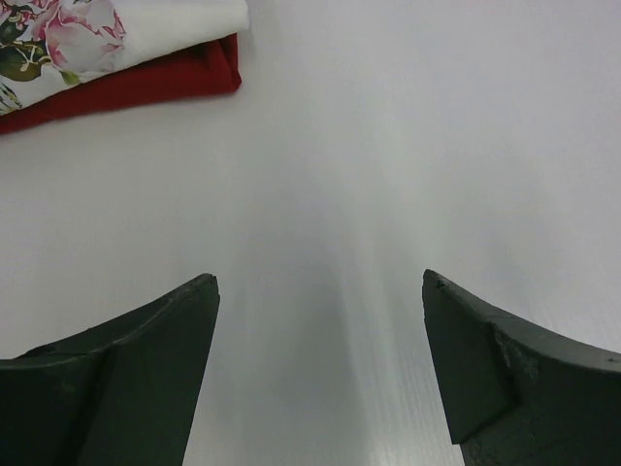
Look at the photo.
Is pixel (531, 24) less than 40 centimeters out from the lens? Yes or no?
yes

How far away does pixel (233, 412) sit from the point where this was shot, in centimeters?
19.9 centimeters

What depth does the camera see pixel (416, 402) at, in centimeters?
19.4 centimeters

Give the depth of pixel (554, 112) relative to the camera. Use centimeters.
24.5 centimeters

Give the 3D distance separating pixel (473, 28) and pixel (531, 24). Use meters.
0.041 meters

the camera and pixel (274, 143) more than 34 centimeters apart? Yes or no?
no

